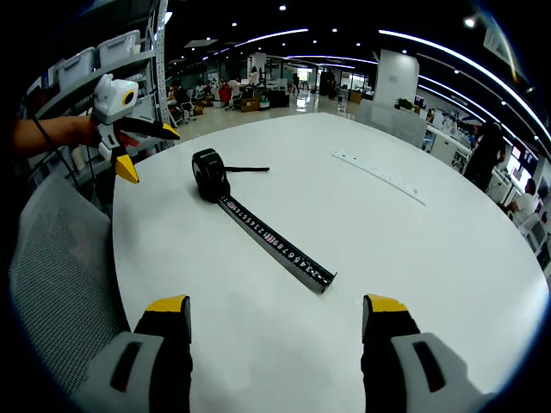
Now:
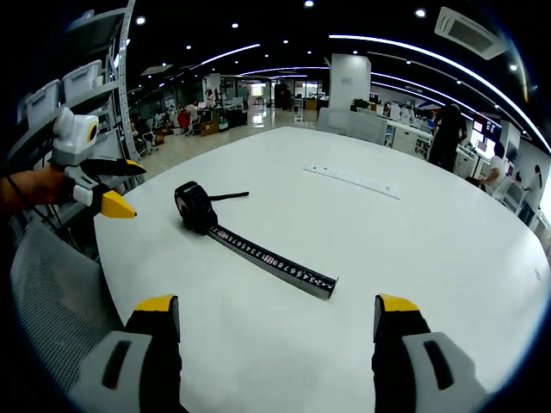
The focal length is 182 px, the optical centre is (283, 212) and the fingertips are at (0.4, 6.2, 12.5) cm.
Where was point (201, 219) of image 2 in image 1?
[213, 187]
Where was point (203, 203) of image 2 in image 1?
[218, 171]
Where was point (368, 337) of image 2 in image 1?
[357, 337]
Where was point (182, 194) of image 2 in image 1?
[198, 160]
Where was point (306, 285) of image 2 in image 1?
[301, 274]
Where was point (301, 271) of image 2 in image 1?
[300, 257]
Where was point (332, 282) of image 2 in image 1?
[329, 276]
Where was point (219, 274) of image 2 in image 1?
[219, 246]
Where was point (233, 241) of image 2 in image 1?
[240, 213]
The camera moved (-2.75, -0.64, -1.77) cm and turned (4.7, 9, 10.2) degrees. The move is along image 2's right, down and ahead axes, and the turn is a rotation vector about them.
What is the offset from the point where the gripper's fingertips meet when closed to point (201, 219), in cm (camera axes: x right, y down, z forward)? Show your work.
In image 1: (213, 187)
Lens distortion: too large to triangulate
Depth ≈ 30.3 cm
Right of the camera ≈ -14.7 cm
Down from the camera ≈ 1.3 cm
Offset = (right, down, depth) - fingertips = (-14.7, 1.3, 30.3) - (0.4, 6.2, 12.5) = (-15.1, -4.9, 17.8) cm
Between the fingers? no
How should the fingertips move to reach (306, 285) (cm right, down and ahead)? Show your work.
In image 1: (301, 274)
Lens distortion: small
With the camera's turn undone = (301, 274) rotated by (-4.7, -9, -10.2) degrees = (285, 289)
Disparity in x = 285 - 306 = -21 px
Pixels from centre = 285 - 283 = 2 px
Depth = (focal length · move right - pixels from centre · move ahead) / disparity = (182 · (-2.75) - 2 · (-1.77)) / (-21) = (-500.5 - (-3.54)) / (-21) = -496.96 / (-21) = 23.7 cm
Right of the camera ≈ 3.3 cm
Down from the camera ≈ 10.0 cm
Offset = (right, down, depth) - fingertips = (3.3, 10.0, 23.7) - (0.4, 6.2, 12.5) = (2.9, 3.8, 11.2) cm
Between the fingers? no
